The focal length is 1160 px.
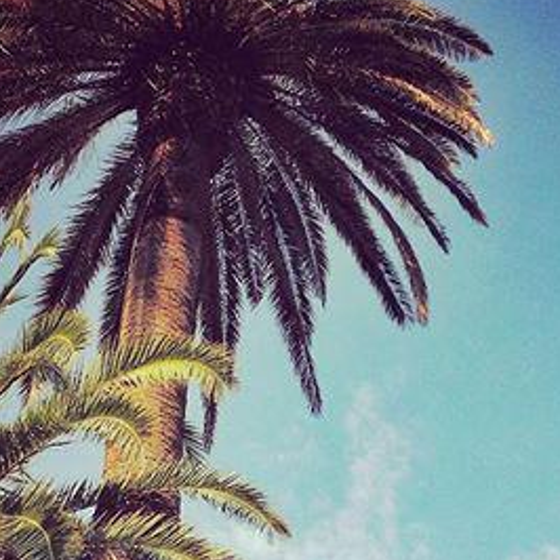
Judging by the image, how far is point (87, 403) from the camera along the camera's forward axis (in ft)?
34.0

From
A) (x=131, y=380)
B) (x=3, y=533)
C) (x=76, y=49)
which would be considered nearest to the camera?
(x=3, y=533)

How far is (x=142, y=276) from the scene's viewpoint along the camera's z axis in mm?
12868

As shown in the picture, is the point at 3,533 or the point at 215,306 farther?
the point at 215,306

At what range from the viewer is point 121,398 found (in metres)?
10.4

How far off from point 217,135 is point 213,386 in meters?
4.10

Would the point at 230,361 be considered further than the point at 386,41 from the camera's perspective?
No

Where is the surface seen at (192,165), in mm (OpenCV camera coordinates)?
(-1012, -1323, 13689)

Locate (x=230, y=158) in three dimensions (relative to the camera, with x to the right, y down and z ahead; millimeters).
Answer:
(-602, -1469, 14398)

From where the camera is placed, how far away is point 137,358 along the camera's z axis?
1092 centimetres

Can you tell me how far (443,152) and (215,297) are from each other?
11.2 feet

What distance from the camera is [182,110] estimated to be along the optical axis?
1380 cm

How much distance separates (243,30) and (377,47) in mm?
1548

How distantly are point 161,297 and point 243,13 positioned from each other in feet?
11.1

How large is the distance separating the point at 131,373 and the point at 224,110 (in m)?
4.30

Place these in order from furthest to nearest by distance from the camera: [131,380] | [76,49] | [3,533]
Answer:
1. [76,49]
2. [131,380]
3. [3,533]

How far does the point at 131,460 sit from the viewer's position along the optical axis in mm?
10649

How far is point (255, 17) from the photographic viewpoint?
1348 cm

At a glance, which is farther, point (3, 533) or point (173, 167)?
point (173, 167)

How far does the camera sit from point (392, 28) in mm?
14025

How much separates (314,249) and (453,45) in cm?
306

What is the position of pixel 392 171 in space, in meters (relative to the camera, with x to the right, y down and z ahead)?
(1.40, -1.34, 14.63)

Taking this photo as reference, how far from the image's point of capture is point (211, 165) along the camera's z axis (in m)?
14.2
